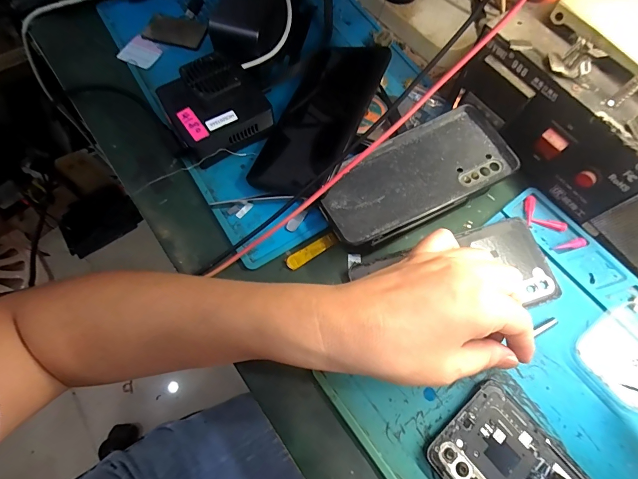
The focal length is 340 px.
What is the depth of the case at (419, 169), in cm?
28.2
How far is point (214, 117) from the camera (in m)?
0.271
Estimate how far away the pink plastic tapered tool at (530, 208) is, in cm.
29.2
